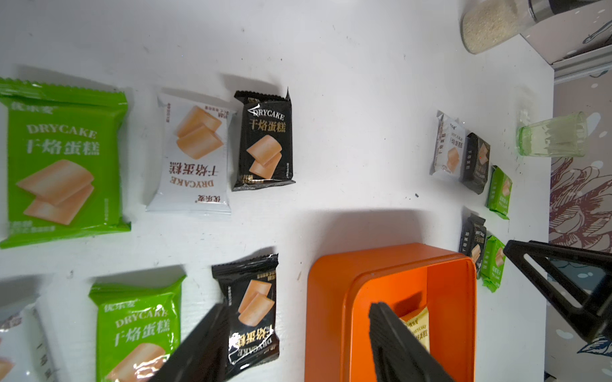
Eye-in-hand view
Out of the orange box at [331, 283] and pixel [117, 311], which is closer in?

pixel [117, 311]

How far off is pixel [516, 191] from whoever took this picture, in millimeters?

457

From the camera, how far is pixel [68, 32], in millimeters?

130

Please identify which of pixel [367, 100] and pixel [140, 261] is nearest the camera.

pixel [140, 261]

What's the distance from my viewpoint to pixel [174, 40], in millimeters?

158

Work out how far pixel [325, 156] is from the camera's viewpoint. (Unit: millimeters)

225

